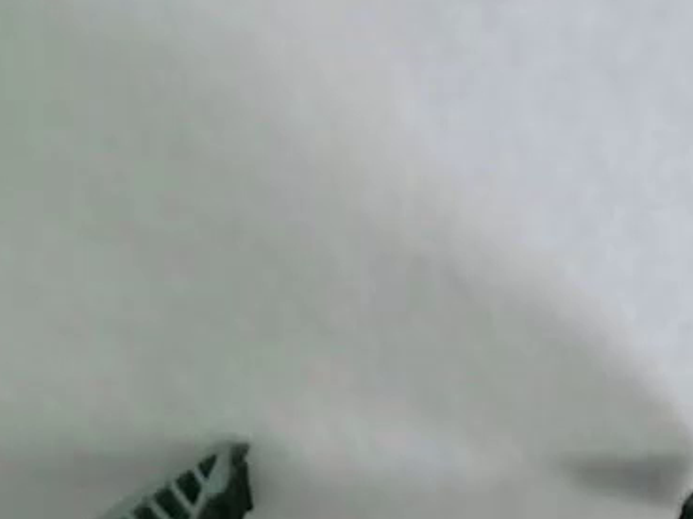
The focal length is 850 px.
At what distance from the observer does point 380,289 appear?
110mm

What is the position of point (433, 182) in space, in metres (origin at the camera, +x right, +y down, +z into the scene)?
(0.011, -0.009, 0.106)

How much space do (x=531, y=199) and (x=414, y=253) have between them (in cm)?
1.6

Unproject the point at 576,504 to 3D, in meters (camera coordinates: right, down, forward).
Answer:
(0.033, 0.035, 0.122)

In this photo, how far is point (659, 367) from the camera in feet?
0.38

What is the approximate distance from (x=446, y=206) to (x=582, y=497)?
0.156ft

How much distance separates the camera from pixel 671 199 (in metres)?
0.11

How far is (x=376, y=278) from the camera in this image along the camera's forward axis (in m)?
0.11

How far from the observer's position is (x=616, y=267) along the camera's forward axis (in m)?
0.11

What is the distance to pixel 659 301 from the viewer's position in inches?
4.42

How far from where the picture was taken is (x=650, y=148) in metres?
0.11

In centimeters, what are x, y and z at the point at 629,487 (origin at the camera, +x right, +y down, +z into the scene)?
(4.0, 3.2, 12.1)

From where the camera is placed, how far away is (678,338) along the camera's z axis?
11.4 cm

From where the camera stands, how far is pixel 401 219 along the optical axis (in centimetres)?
10.7

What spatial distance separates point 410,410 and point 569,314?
0.080 feet
